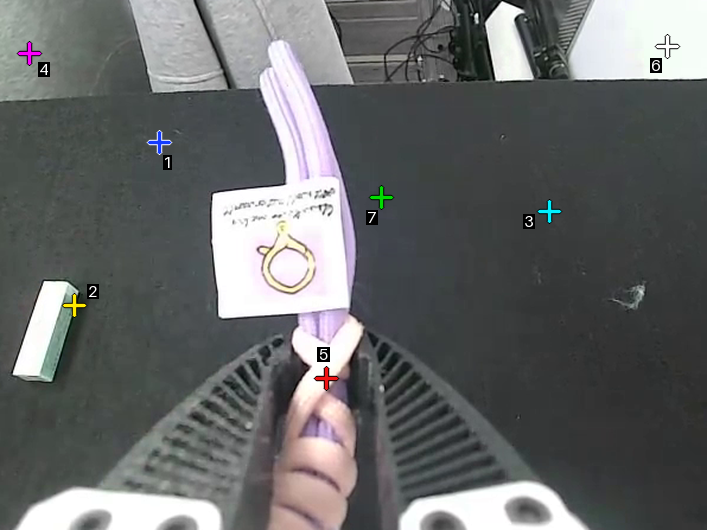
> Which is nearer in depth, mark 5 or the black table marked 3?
mark 5
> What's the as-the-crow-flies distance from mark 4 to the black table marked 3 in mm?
471 millimeters
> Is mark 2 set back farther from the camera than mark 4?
No.
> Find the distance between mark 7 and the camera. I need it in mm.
Looks like 371 millimeters.
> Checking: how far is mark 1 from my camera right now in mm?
Roughly 397 millimeters.
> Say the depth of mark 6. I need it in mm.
It's about 532 millimeters away.
